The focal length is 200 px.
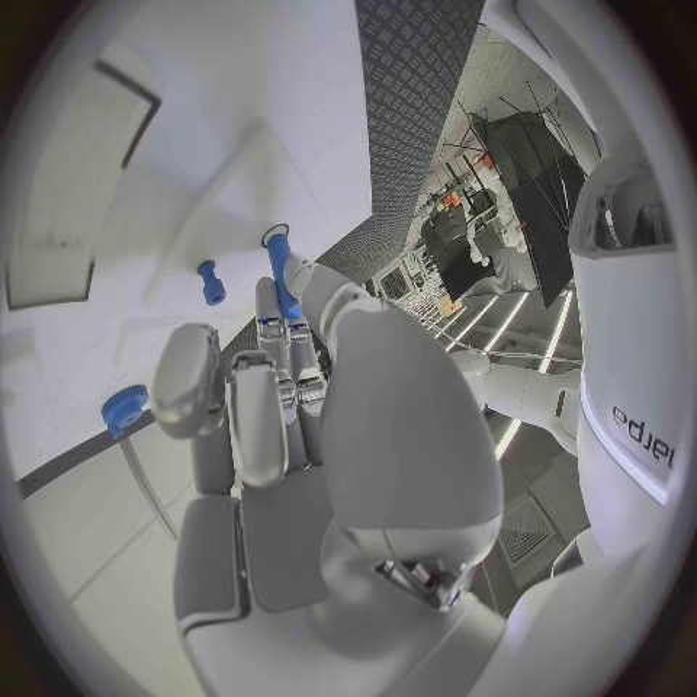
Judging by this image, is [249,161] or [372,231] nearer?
[249,161]

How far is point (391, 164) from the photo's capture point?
141 millimetres

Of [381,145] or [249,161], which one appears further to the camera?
[381,145]

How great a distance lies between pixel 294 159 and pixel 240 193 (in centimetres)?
3.2

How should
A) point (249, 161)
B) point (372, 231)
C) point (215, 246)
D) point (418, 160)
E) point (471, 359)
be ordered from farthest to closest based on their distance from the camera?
point (471, 359) > point (372, 231) > point (418, 160) > point (215, 246) > point (249, 161)

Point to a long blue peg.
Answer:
(279, 265)

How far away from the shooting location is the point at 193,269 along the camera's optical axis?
0.10 meters

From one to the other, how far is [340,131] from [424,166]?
13.9 cm

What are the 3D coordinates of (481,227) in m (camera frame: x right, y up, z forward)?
(1.648, 1.150, 1.802)

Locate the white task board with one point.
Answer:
(160, 161)

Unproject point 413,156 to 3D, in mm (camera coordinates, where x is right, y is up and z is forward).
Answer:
(65, 142, 140)

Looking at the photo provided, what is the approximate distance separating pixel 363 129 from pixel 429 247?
213.3 cm

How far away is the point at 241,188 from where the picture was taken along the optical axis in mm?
77

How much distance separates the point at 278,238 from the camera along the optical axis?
4.77 inches

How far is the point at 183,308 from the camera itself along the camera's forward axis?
0.12 meters

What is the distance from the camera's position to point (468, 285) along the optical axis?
2867 mm

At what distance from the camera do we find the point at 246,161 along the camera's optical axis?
0.07 metres

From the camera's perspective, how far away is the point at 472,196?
163.3 centimetres

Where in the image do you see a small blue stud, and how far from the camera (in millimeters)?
(214, 283), 101 millimeters

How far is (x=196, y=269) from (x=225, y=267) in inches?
0.91
